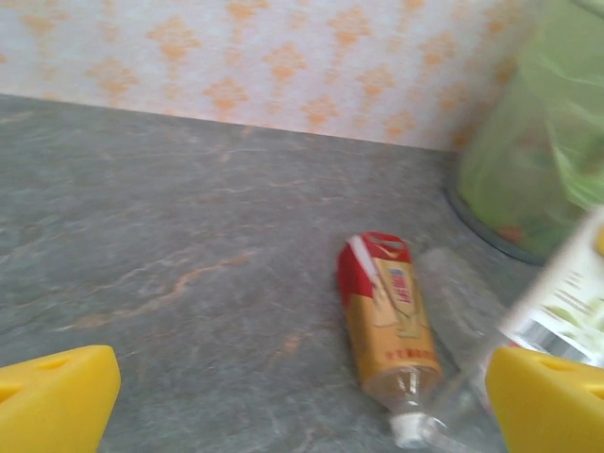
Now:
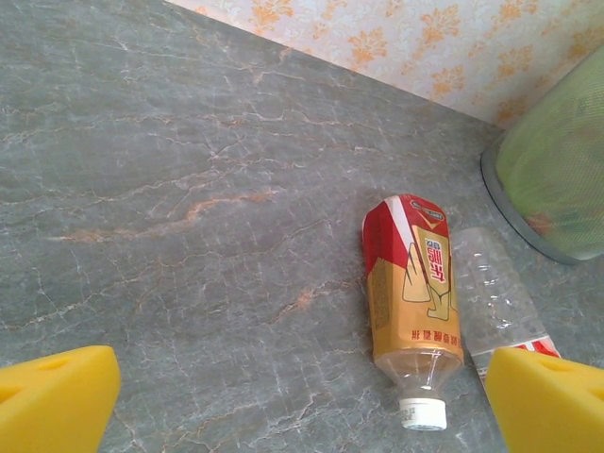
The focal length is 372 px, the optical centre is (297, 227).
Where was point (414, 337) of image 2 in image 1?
[389, 358]
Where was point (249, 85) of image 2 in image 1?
[218, 165]
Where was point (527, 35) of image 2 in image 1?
[453, 74]
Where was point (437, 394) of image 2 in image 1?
[423, 407]
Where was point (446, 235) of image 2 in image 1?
[408, 261]
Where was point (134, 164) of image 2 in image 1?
[124, 253]
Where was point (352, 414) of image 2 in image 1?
[351, 444]
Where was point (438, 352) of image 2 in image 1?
[415, 368]
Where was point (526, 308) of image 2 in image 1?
[498, 313]
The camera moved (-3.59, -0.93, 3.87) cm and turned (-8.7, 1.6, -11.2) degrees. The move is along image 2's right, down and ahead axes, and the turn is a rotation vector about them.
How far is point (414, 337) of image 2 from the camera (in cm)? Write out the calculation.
In image 1: (389, 358)
Lens distortion: small
Without the rotation = (389, 358) rotated by (8.7, -1.6, 11.2) degrees = (354, 310)
Parallax in x = 354 - 414 = -60 px
Pixels from centre = 354 - 297 = 57 px
Depth = (focal length * move right - pixels from centre * move ahead) / parallax = (372 * (-3.59) - 57 * 3.87) / (-60) = (-1335.48 - 220.59) / (-60) = -1556.07 / (-60) = 25.9 cm
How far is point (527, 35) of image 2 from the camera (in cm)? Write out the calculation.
In image 1: (453, 74)
Lens distortion: small
Without the rotation = (453, 74) rotated by (8.7, -1.6, 11.2) degrees = (485, 41)
Parallax in x = 485 - 527 = -42 px
Pixels from centre = 485 - 297 = 188 px
Depth = (focal length * move right - pixels from centre * move ahead) / parallax = (372 * (-3.59) - 188 * 3.87) / (-42) = (-1335.48 - 727.56) / (-42) = -2063.04 / (-42) = 49.1 cm
